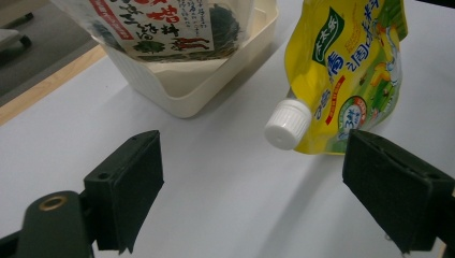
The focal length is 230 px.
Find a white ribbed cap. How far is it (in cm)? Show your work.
Location: (287, 126)
Edges: (276, 145), (300, 102)
Size in the image = sqrt((300 - 276)^2 + (145 - 102)^2) = 49 px
True size ≈ 2.7 cm
Distance from the camera = focal length * true size / size in the image = 230 * 2.7 / 49 = 12.7 cm
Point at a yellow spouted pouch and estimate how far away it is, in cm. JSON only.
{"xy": [343, 60], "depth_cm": 16.4}
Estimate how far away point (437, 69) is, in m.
0.33
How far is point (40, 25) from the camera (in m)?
1.56
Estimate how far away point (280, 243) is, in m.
0.22
